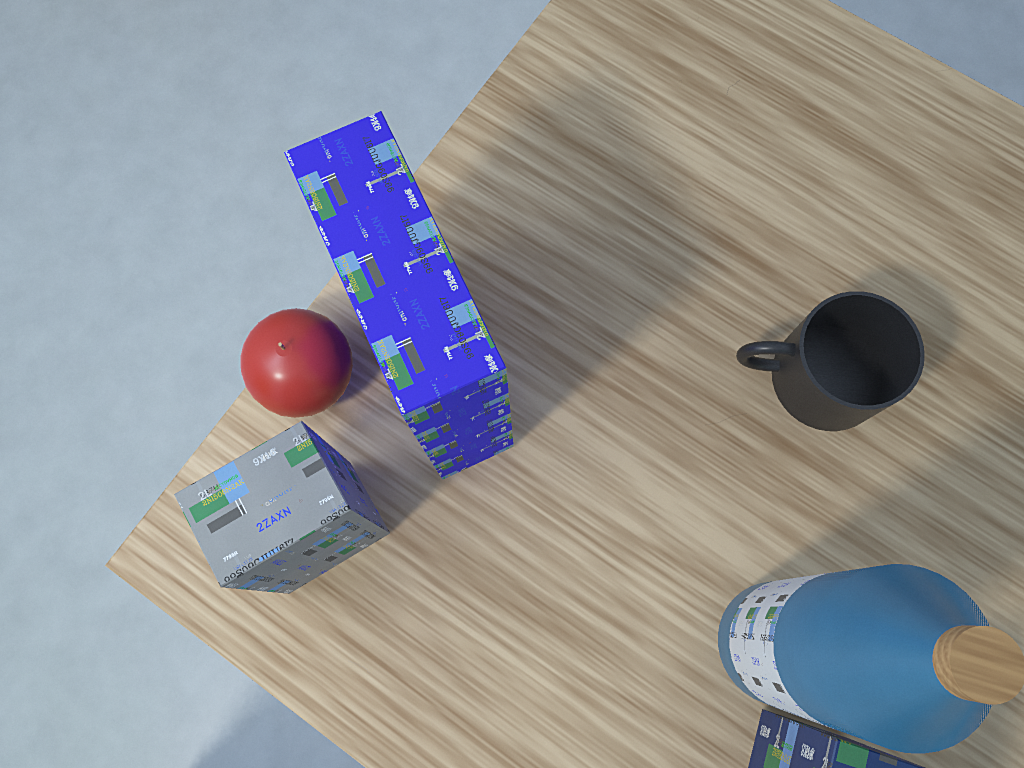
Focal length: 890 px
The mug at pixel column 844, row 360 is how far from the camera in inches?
27.8 inches.
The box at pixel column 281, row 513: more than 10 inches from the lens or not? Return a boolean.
True
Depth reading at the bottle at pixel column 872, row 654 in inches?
15.8 inches.
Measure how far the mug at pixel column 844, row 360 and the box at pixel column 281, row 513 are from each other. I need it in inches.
17.6 inches.
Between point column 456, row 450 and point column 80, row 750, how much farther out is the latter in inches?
29.0 inches.
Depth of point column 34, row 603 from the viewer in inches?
55.4 inches.
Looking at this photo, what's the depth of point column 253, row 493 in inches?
21.0 inches.
